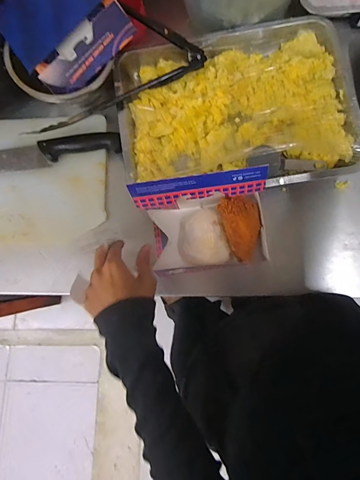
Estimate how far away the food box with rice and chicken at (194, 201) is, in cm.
43.9
